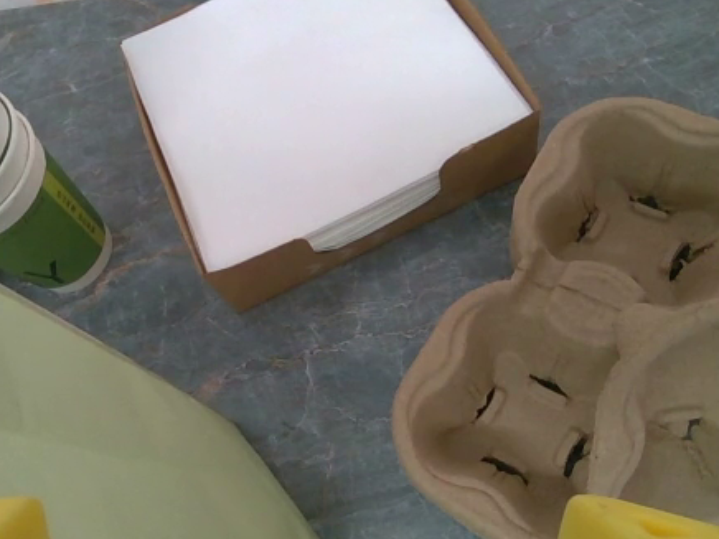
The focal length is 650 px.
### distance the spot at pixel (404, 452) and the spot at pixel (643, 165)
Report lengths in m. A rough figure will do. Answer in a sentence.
The distance of the spot at pixel (404, 452) from the spot at pixel (643, 165) is about 0.19 metres.

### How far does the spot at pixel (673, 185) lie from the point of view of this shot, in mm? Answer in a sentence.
The spot at pixel (673, 185) sits 328 millimetres from the camera.

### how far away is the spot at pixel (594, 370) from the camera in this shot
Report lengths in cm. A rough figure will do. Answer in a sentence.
The spot at pixel (594, 370) lies at roughly 29 centimetres from the camera.

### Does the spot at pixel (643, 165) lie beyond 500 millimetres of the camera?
Nope

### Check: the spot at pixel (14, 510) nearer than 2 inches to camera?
Nope

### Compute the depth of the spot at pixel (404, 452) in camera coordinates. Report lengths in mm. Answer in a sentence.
The z-distance from the camera to the spot at pixel (404, 452) is 271 millimetres.

